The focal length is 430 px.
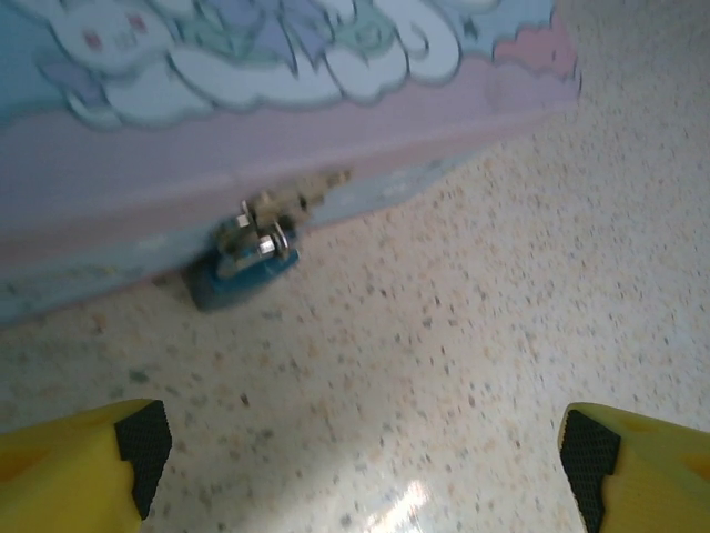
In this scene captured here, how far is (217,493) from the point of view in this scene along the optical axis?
116 millimetres

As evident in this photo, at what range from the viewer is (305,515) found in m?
0.125

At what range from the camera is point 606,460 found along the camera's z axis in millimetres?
77

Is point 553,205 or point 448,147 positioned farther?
point 553,205

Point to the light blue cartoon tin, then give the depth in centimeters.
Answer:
(279, 68), 6.8 centimeters

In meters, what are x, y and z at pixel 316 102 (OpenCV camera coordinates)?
(-0.006, -0.027, 0.070)

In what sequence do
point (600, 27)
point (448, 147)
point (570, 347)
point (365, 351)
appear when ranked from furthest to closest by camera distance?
1. point (600, 27)
2. point (570, 347)
3. point (365, 351)
4. point (448, 147)

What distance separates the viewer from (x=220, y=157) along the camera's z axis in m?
0.060

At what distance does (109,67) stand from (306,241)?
0.094m

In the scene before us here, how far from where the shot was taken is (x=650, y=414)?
0.211m

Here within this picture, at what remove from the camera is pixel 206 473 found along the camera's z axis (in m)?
0.116

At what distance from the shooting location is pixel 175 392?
0.384 feet

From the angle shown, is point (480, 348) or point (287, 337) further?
point (480, 348)

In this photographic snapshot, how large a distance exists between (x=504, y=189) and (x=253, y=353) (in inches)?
5.39

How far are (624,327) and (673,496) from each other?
18.2cm

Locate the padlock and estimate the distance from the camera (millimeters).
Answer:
(252,251), 94 millimeters

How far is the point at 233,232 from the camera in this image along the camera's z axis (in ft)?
0.295

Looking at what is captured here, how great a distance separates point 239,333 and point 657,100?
328mm

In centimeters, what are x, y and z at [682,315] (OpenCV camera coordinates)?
(18.9, 2.9, 24.7)
